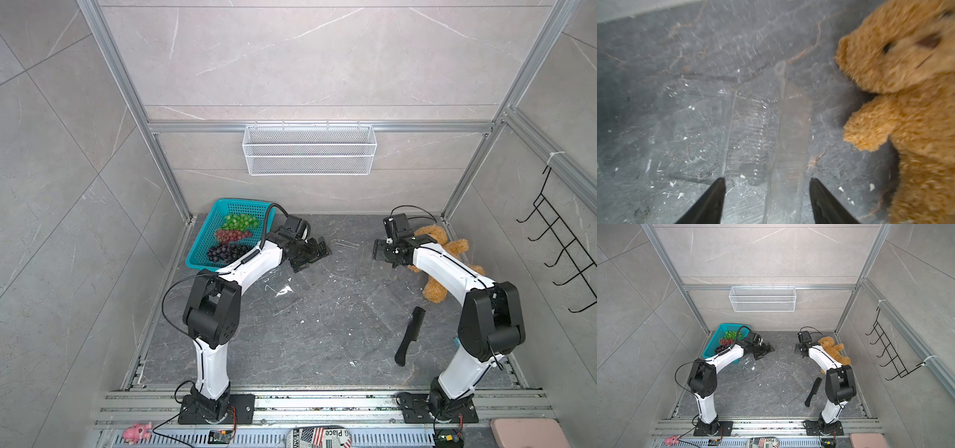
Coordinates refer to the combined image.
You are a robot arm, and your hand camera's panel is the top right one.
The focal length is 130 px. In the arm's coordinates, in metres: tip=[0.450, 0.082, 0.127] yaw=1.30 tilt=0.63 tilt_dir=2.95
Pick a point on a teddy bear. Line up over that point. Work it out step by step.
Teddy bear: at (907, 77)
Spot straight below the gripper: (774, 156)
Gap right in the picture ≈ 0.146 m
Gap up in the picture ≈ 0.091 m
Picture right, in the arm's axes = (cos(yaw), sin(yaw)) = (cos(1.30), sin(1.30)) = (0.267, 0.964)
Picture up, in the arm's axes = (-sin(yaw), cos(yaw)) = (-0.964, 0.267)
Move = gap right × picture right + gap up × picture up = 0.146 × (0.267, 0.964) + 0.091 × (-0.964, 0.267) = (-0.049, 0.165) m
New position = tip + move = (0.450, 0.082) + (-0.049, 0.165) = (0.401, 0.247) m
Length of the move = √((-0.049)² + 0.165²) = 0.172 m
Lined up before moving (within 0.02 m)? 0.172 ≥ 0.02, so no
